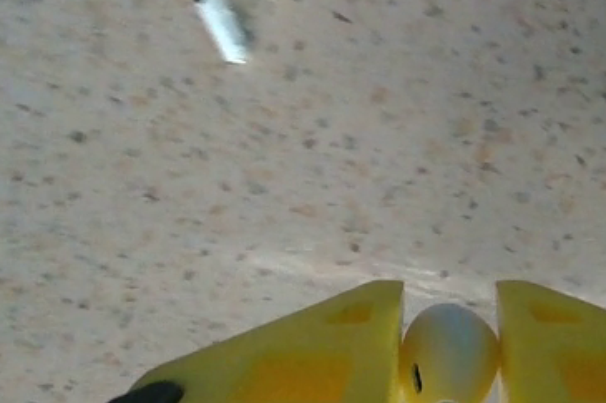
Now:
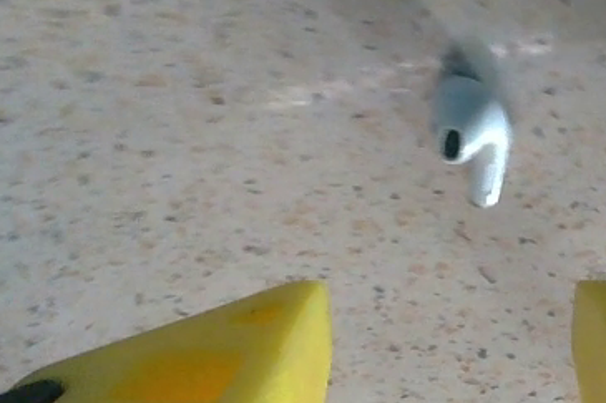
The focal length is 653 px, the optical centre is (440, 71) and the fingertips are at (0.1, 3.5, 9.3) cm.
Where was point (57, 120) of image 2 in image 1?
[200, 214]
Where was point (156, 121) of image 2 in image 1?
[288, 248]
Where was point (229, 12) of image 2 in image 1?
[407, 180]
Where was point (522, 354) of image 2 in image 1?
out of view
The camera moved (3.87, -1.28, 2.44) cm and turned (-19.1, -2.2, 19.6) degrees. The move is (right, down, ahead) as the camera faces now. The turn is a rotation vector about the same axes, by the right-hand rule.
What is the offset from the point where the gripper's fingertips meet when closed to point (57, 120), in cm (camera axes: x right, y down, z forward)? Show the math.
In image 1: (200, 214)
Lens distortion: small
Corrected for the turn = (200, 214) rotated by (19.1, 2.2, -19.6) degrees = (258, 62)
Disparity in x = 258 - 57 = 201 px
Pixels from centre = 258 - 440 = -182 px
Depth = (focal length × move right - pixels from centre × move ahead) / disparity = (653 × 3.87 - (-182) × 2.44) / 201 = (2527.11 - (-444.08)) / 201 = 2971.19 / 201 = 14.8 cm
Right of the camera = (x - centre x) × depth / focal length = (57 - 440) × 14.8 / 653 = -8.7 cm
Down from the camera = (y - centre y) × depth / focal length = (120 - 71) × 14.8 / 653 = 1.1 cm
From the fingertips = (right, down, depth) - fingertips = (-8.7, 1.1, 14.8) - (0.1, 3.5, 9.3) = (-8.8, -2.4, 5.5) cm
Would the fingertips close on that exact spot? no
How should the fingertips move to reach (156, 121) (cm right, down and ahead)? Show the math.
In image 1: (288, 248)
Lens distortion: small
Corrected for the turn = (288, 248) rotated by (19.1, 2.2, -19.6) degrees = (349, 64)
Disparity in x = 349 - 156 = 193 px
Pixels from centre = 349 - 440 = -91 px
Depth = (focal length × move right - pixels from centre × move ahead) / disparity = (653 × 3.87 - (-91) × 2.44) / 193 = (2527.11 - (-222.04)) / 193 = 2749.15 / 193 = 14.2 cm
Right of the camera = (x - centre x) × depth / focal length = (156 - 440) × 14.2 / 653 = -6.2 cm
Down from the camera = (y - centre y) × depth / focal length = (121 - 71) × 14.2 / 653 = 1.1 cm
From the fingertips = (right, down, depth) - fingertips = (-6.2, 1.1, 14.2) - (0.1, 3.5, 9.3) = (-6.3, -2.4, 4.9) cm
Would the fingertips close on that exact spot? no
